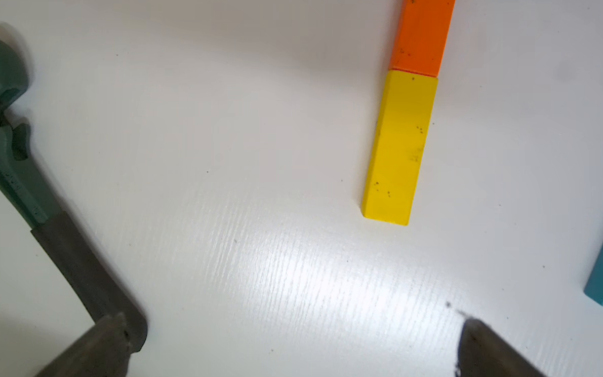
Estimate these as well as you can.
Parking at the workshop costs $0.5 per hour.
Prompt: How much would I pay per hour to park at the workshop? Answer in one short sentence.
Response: Parking costs $0.5 per hour.

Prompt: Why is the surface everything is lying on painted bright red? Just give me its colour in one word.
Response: White

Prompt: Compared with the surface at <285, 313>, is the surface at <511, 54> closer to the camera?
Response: yes

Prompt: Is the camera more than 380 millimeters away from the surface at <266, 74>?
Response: no

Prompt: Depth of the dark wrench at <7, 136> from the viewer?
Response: 211 millimeters

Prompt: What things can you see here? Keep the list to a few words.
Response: Dark hand tool, coloured blocks, gripper tips

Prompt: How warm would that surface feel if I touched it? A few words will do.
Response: Can't tell from a photo

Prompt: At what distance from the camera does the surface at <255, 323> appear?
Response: 258 millimeters

